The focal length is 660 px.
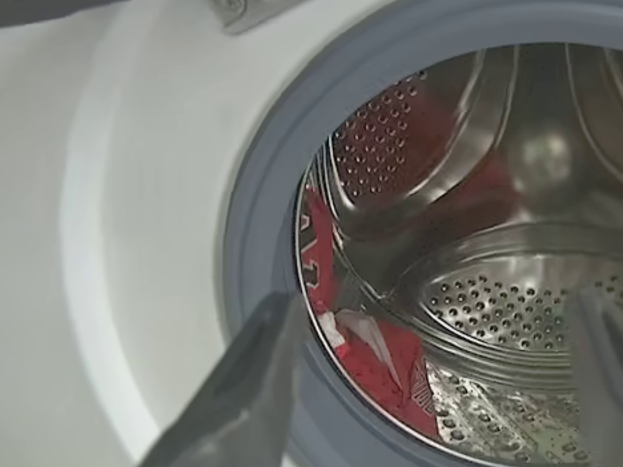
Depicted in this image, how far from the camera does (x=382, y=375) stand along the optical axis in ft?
1.960

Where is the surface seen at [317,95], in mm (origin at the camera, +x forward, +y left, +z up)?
(325, -3, 66)

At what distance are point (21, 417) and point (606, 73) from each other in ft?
1.817

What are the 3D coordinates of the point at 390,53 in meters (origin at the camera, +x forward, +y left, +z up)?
(0.306, -0.036, 0.082)

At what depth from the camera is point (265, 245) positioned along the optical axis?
0.367 m

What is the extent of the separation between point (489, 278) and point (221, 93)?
47.6 centimetres

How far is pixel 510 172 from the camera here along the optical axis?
68.4 centimetres

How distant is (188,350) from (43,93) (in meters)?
0.157

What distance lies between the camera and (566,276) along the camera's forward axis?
69.9cm

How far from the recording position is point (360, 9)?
1.013 feet

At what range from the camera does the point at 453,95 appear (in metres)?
0.683

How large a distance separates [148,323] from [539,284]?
46.6 centimetres

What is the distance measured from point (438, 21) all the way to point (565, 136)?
15.98 inches

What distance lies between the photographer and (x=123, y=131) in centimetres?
37.0

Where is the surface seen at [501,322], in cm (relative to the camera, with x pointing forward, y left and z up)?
(75.1, -22.0, -10.5)

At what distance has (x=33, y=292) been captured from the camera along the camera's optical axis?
0.404m

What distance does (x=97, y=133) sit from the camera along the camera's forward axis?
1.209ft

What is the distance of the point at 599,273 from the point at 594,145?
0.145 meters
